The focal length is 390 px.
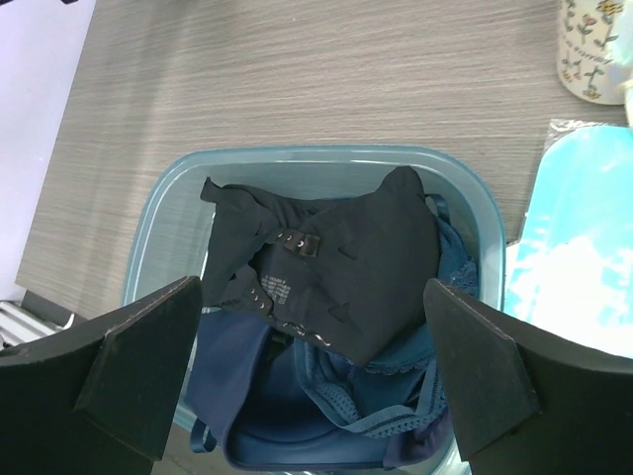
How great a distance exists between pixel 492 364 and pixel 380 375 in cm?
20.8

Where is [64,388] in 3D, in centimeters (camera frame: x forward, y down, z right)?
(6.9, 2.7, -4.6)

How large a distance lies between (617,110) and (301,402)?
0.328 meters

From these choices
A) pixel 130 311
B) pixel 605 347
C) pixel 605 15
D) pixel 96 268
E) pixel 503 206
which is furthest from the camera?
pixel 96 268

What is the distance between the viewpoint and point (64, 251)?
2.090ft

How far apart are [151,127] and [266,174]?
309 millimetres

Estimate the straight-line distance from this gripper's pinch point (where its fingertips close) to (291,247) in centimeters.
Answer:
19.1

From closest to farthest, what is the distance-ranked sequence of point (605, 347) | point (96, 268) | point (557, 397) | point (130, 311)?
point (557, 397) < point (130, 311) < point (605, 347) < point (96, 268)

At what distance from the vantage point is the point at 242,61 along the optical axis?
1.640ft

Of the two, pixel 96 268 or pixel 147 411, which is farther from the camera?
pixel 96 268

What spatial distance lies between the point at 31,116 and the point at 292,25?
54.7 cm

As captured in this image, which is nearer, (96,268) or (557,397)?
(557,397)

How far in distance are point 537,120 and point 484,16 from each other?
0.116 m

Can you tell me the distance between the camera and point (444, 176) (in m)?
0.260

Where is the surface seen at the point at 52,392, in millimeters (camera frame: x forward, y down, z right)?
(66, 27, -46)

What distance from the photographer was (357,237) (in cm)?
31.7

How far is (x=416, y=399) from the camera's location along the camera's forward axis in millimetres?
238

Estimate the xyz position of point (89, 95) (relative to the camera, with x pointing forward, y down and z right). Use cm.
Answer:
(69.3, -25.6, -41.3)

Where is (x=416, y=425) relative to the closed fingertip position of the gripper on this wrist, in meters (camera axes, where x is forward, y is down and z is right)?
(0.085, 0.097, 0.063)

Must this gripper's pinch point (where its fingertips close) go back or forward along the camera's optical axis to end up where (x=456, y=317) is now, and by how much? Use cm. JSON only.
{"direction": "back", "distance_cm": 3.6}

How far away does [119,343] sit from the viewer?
0.289 feet

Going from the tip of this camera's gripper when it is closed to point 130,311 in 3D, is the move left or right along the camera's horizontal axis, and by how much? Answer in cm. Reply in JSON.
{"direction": "left", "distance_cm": 4.7}

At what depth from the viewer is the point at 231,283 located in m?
0.383

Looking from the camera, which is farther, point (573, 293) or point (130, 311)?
point (573, 293)

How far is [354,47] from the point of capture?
41.4 centimetres

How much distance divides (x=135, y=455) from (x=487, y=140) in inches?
12.91

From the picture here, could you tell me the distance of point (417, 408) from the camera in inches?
8.95
